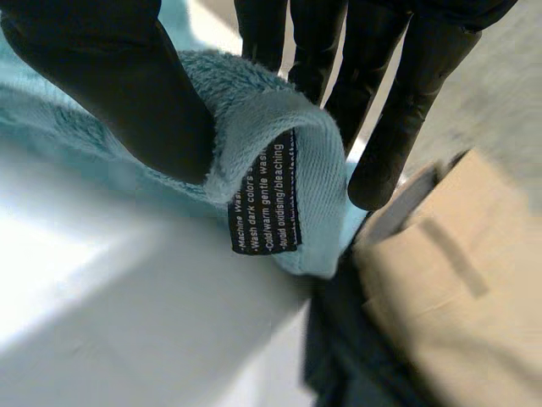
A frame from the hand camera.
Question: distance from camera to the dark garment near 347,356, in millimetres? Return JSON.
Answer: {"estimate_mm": 183}

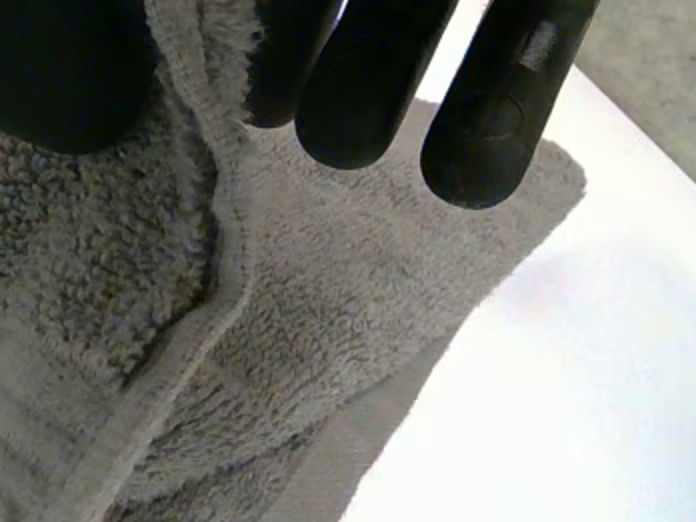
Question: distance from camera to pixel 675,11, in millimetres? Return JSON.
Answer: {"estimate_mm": 615}

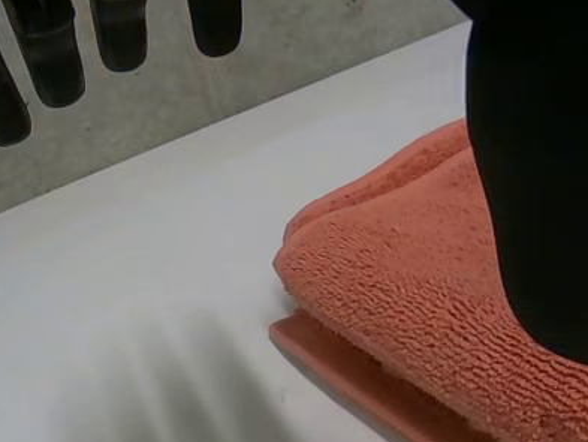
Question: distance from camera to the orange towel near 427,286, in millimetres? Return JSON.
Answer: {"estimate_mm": 213}

